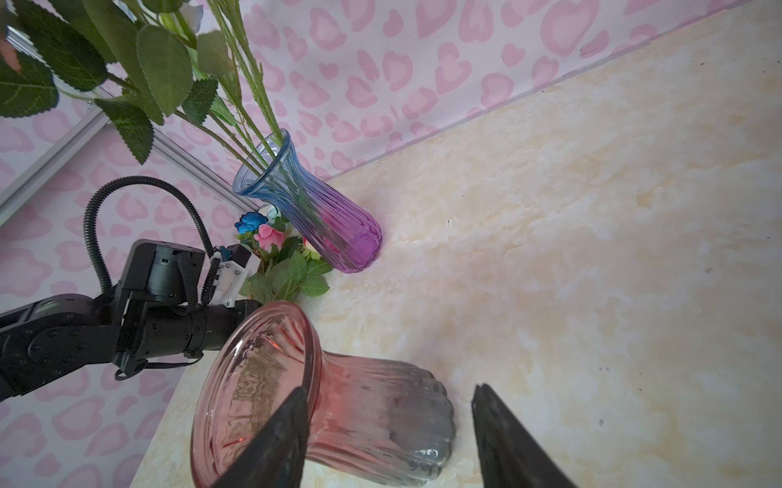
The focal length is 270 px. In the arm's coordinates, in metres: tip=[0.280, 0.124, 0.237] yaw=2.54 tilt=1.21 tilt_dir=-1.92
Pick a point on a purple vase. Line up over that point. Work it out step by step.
Purple vase: pixel (335, 224)
Going straight down, the gripper lands at: (525, 444)
Error right in the image ≈ -0.173 m
Error up in the image ≈ 0.259 m
Image right, in the arm's axes = (cos(yaw), sin(yaw)) = (cos(2.54), sin(2.54)) = (-0.824, 0.566)
Image up, in the arm's axes = (-sin(yaw), cos(yaw)) = (-0.566, -0.824)
Move = error right · image right + error up · image up = -0.173 · (-0.824, 0.566) + 0.259 · (-0.566, -0.824) = (-0.004, -0.311) m
Target = tip + move = (0.280, 0.124) + (-0.004, -0.311) = (0.276, -0.187) m
Length of the move = √((-0.004)² + (-0.311)²) = 0.311 m
Lined up before the move (within 0.02 m)? 0.311 ≥ 0.02, so no
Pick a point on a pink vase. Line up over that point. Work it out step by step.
Pink vase: pixel (381, 409)
Going straight down, the gripper lands at: (525, 444)
Error right in the image ≈ -0.074 m
Error up in the image ≈ 0.018 m
Image right, in the arm's axes = (cos(yaw), sin(yaw)) = (cos(2.54), sin(2.54)) = (-0.824, 0.566)
Image up, in the arm's axes = (-sin(yaw), cos(yaw)) = (-0.566, -0.824)
Move = error right · image right + error up · image up = -0.074 · (-0.824, 0.566) + 0.018 · (-0.566, -0.824) = (0.051, -0.057) m
Target = tip + move = (0.280, 0.124) + (0.051, -0.057) = (0.331, 0.067) m
Length of the move = √(0.051² + (-0.057)²) = 0.076 m
Lined up before the move (within 0.02 m)? 0.076 ≥ 0.02, so no
